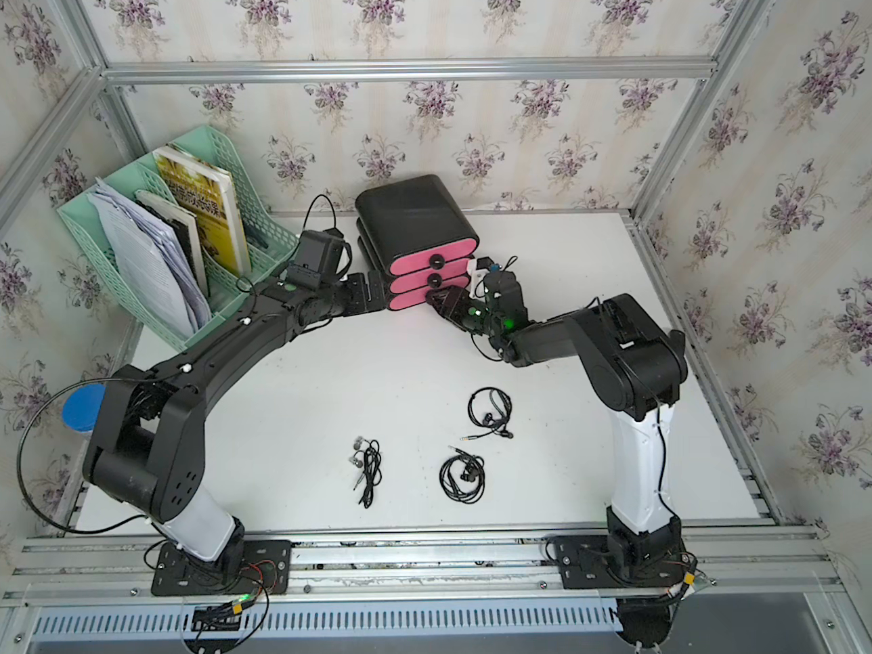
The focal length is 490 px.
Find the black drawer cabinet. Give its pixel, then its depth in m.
(397, 217), 0.998 m
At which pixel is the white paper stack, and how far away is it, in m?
(141, 246), 0.851 m
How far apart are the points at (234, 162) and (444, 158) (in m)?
0.471
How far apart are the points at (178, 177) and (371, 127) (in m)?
0.416
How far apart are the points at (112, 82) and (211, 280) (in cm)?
43.4
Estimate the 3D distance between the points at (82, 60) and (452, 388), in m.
0.921
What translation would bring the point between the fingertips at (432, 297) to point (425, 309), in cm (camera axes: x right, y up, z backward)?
-1.3, -2.7, -1.2
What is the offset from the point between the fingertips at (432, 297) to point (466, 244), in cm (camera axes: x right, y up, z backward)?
5.9, 10.9, 7.7
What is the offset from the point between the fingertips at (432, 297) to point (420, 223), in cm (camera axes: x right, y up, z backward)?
-2.8, 15.1, 3.9
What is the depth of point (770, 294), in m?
0.879
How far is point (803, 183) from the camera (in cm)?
80.7
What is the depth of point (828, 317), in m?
0.766
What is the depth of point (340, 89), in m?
1.027
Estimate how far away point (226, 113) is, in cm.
106.0
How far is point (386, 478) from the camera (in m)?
0.840
